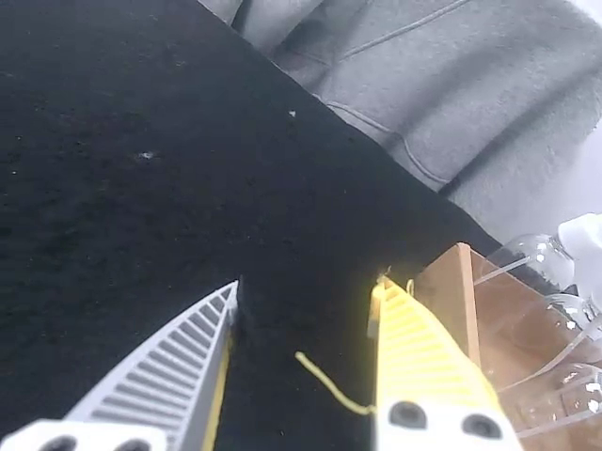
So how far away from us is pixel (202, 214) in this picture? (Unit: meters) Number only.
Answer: 0.277
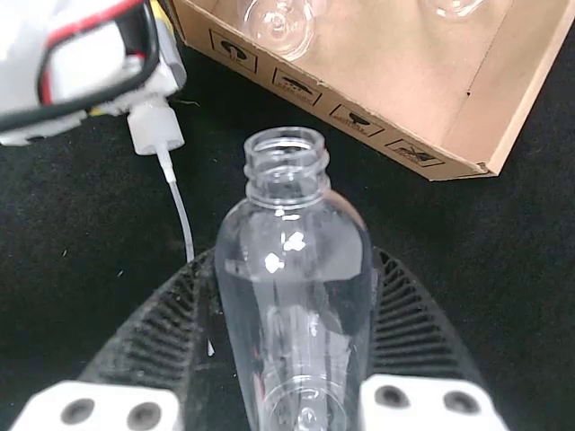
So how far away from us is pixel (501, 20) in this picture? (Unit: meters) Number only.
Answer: 0.229
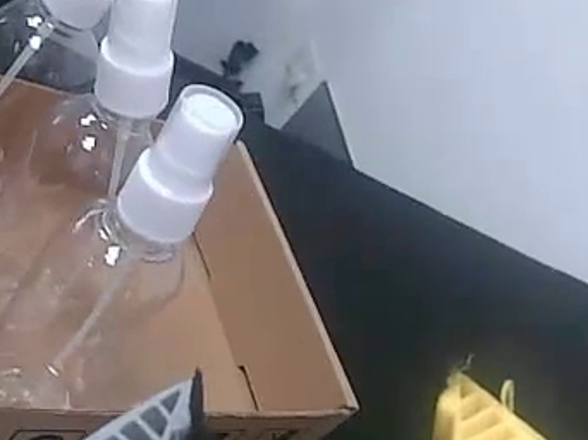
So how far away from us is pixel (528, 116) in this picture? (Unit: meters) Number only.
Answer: 1.026
